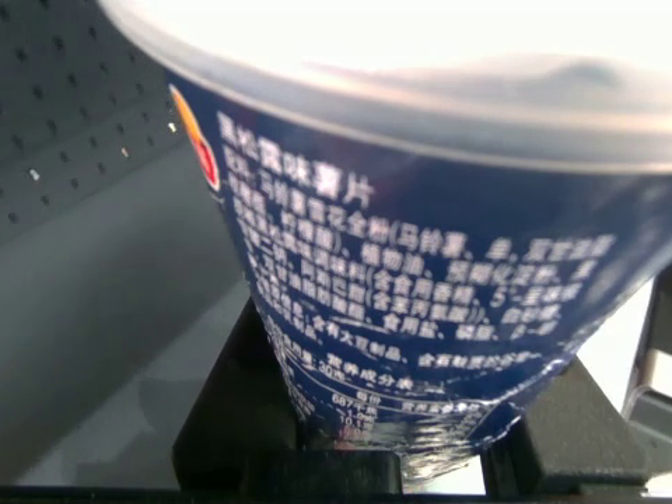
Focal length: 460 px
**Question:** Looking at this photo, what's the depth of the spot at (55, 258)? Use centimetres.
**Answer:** 30.7 centimetres.

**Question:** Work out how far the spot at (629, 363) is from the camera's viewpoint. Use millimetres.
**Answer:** 476 millimetres.

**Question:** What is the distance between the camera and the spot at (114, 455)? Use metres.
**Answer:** 0.201 metres.

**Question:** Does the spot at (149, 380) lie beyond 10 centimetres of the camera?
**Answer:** Yep.

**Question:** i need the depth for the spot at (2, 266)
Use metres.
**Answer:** 0.299 metres.

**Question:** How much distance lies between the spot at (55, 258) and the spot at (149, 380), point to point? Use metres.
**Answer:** 0.136 metres.

